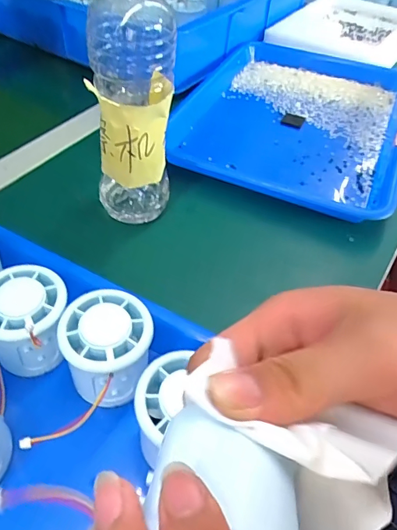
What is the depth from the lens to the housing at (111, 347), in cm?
28.1
